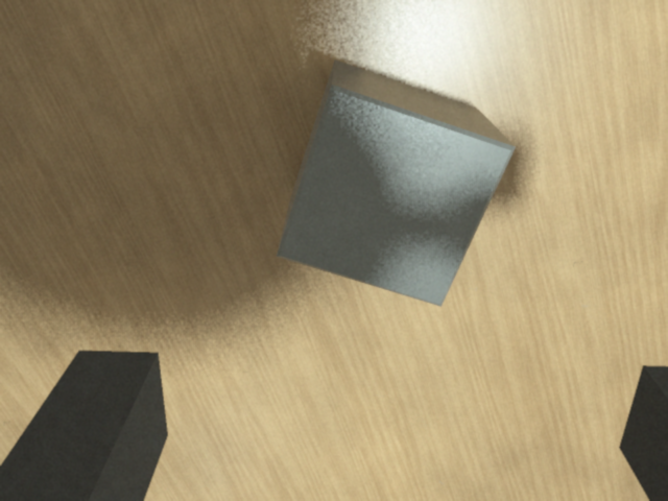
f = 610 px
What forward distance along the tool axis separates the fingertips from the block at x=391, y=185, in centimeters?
6.8 cm
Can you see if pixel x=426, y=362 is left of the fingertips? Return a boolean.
false
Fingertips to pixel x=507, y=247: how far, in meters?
0.126 m
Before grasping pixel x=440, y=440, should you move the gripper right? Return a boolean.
true
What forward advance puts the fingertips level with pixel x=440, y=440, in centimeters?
11.3 cm
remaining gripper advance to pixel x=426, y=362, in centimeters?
11.3 cm
